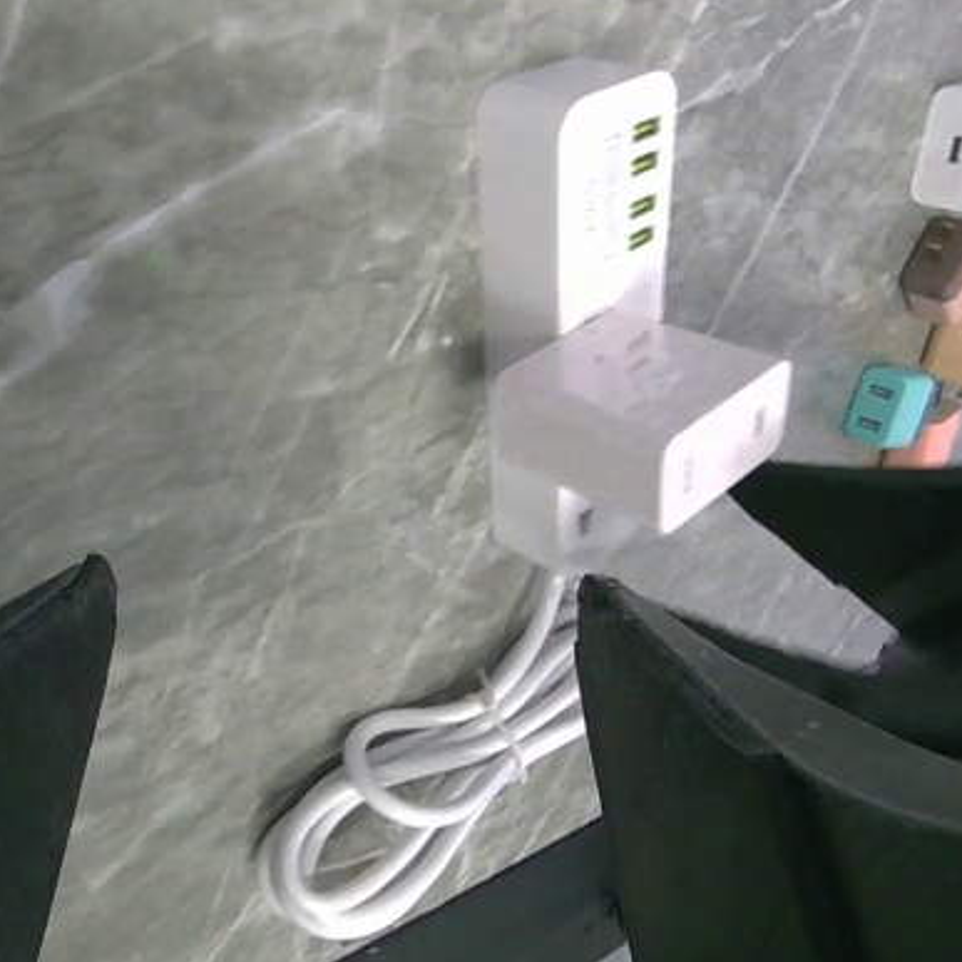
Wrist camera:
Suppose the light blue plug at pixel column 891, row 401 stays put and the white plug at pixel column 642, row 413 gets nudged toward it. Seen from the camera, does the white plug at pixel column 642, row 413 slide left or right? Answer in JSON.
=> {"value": "right"}
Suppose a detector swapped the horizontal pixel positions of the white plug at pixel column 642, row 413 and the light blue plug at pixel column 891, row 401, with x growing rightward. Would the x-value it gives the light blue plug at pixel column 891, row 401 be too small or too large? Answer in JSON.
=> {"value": "too small"}
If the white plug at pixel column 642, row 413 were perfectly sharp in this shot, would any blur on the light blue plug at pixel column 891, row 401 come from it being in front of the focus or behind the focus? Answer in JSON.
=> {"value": "behind the focus"}
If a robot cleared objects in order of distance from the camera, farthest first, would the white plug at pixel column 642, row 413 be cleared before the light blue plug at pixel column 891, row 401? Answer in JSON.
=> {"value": "no"}
